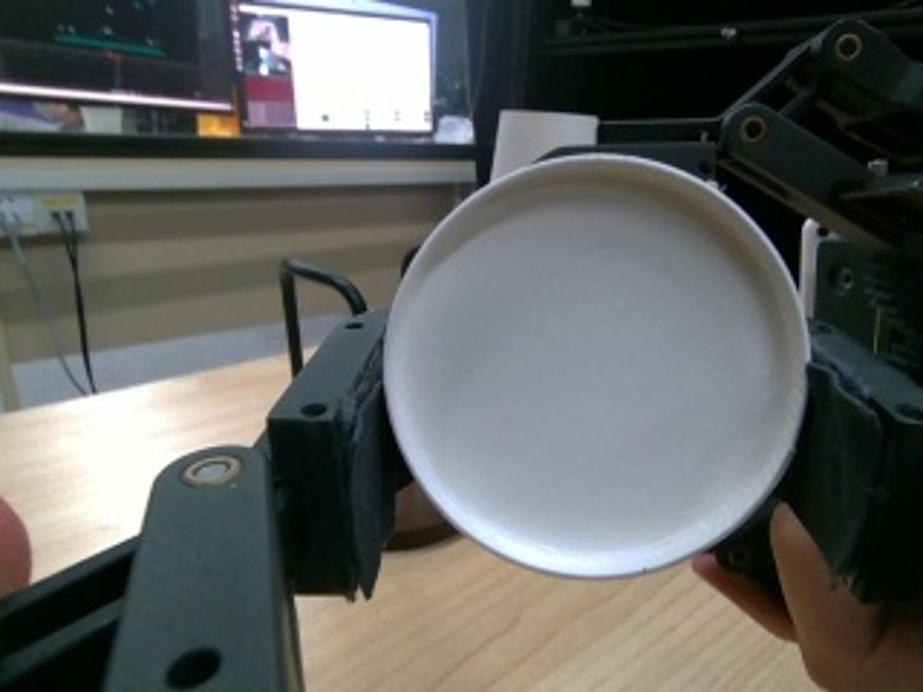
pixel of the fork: not in view
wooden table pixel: <79, 462>
